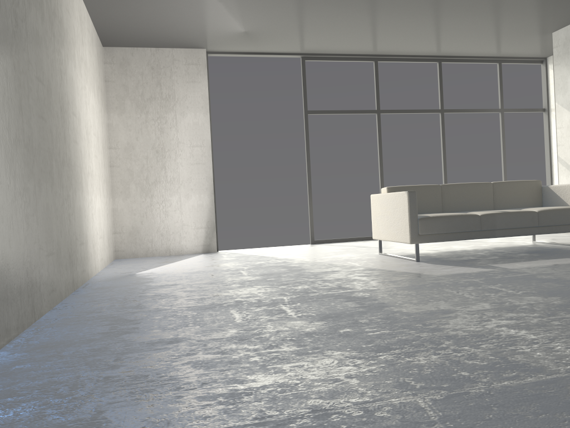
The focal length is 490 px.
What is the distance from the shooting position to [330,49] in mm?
6352

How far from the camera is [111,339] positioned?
6.75ft

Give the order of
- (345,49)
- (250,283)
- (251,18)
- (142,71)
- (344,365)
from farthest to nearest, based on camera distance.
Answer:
(345,49), (142,71), (251,18), (250,283), (344,365)

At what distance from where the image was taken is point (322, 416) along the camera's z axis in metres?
1.20

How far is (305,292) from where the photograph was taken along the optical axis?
2.91 metres

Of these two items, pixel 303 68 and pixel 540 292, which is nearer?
pixel 540 292

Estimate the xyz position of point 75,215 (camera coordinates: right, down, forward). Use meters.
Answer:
(-1.54, 0.01, 3.63)

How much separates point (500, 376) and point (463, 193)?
3680 millimetres

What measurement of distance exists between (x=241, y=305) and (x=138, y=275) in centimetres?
188

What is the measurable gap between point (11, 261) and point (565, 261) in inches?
143

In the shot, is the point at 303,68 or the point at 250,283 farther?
the point at 303,68

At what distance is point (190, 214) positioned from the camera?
6016mm

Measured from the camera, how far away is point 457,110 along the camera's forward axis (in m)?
6.99

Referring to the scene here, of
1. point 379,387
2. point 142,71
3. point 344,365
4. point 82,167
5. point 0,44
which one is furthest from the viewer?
point 142,71

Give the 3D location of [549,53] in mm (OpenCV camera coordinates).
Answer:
(3765, -2284, 7022)

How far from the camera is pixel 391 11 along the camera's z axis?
517 cm

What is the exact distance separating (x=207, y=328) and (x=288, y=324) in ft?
1.17

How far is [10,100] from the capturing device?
2.29m

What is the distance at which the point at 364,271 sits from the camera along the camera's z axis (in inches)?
145

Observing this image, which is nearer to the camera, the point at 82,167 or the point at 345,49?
the point at 82,167

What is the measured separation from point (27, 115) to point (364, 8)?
144 inches

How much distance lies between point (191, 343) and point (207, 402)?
0.62 m

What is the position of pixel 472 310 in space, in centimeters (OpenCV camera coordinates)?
(85, 44, 224)
